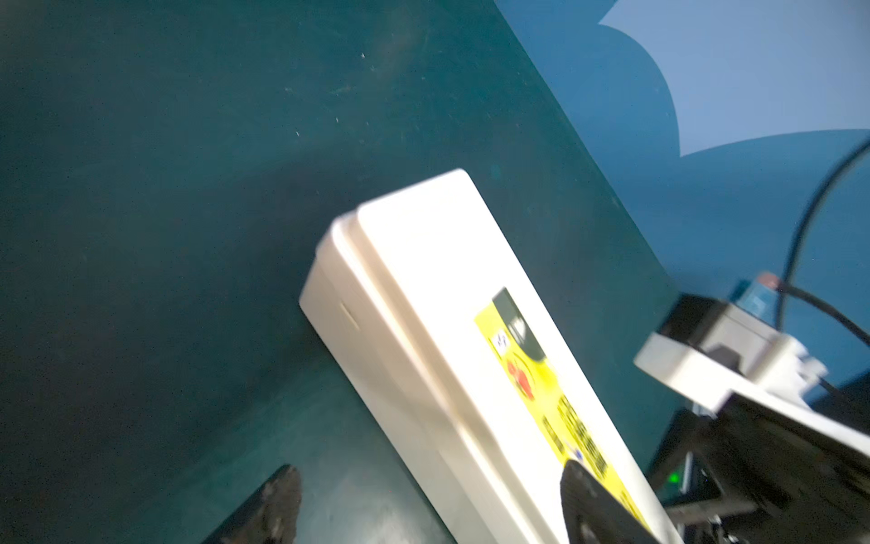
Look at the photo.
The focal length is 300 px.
gripper axis vs the yellow label @ (x=500, y=322): inside 50 millimeters? Yes.
The yellow label @ (x=500, y=322): still ahead of the fingertips after they advance 20 millimeters in the direction they face? Yes.
